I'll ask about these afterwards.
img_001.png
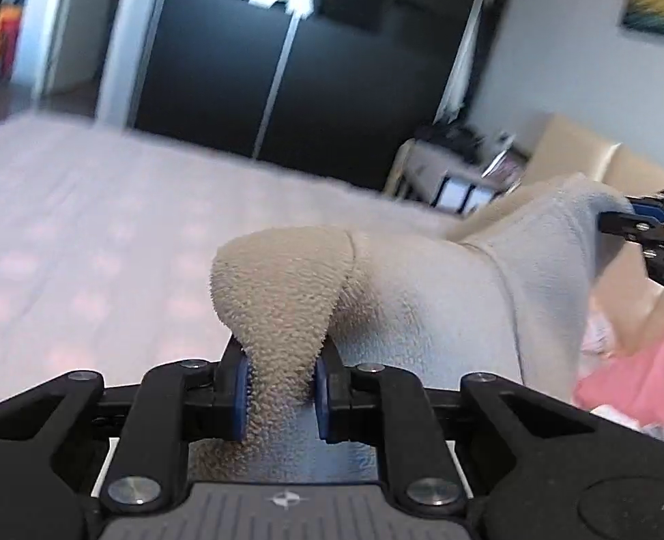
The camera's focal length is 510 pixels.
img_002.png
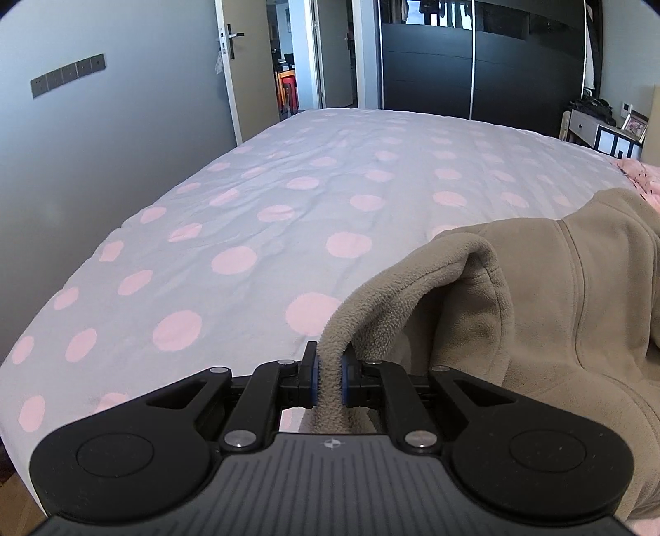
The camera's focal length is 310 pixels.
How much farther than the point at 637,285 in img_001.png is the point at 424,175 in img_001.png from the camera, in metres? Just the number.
0.91
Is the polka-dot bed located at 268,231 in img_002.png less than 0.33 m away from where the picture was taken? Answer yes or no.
No.
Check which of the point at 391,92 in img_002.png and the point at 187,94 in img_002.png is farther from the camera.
point at 391,92 in img_002.png
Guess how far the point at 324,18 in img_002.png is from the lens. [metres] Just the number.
2.65
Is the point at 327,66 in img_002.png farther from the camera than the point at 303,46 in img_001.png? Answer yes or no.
Yes.
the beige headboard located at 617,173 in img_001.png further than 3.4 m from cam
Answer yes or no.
No.
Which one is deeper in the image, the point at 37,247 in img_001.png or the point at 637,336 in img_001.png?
point at 637,336 in img_001.png
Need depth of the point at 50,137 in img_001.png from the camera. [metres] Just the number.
1.36
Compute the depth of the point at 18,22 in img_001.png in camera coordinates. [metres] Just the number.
2.94
